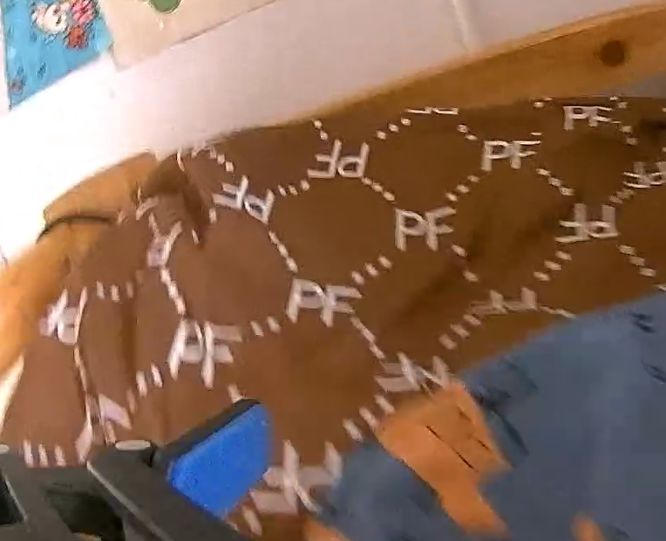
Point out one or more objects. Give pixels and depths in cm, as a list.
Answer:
- blanket (383,238): 34.9 cm

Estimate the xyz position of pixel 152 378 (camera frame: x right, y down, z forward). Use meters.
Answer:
(-0.080, 0.046, 0.273)

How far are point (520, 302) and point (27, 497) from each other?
27.6 cm

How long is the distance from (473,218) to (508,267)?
0.113ft

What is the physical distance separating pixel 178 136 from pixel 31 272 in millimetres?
187

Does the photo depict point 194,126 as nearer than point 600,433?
No

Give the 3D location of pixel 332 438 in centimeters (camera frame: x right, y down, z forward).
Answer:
(-0.2, 6.8, 25.7)

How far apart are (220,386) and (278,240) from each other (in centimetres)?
9.8

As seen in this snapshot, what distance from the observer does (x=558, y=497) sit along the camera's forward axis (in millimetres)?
230

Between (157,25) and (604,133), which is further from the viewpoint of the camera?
(157,25)

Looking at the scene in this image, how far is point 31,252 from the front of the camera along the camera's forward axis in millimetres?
476

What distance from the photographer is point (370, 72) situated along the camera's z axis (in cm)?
51.6

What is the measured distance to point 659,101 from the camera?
41.2 cm

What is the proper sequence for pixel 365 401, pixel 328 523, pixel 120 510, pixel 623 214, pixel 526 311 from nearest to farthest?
pixel 120 510 < pixel 328 523 < pixel 365 401 < pixel 526 311 < pixel 623 214

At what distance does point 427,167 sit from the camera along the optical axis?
0.375 meters

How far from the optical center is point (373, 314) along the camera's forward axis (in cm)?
31.4

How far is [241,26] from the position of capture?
1.698 ft

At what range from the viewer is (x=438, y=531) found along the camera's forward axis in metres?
0.227
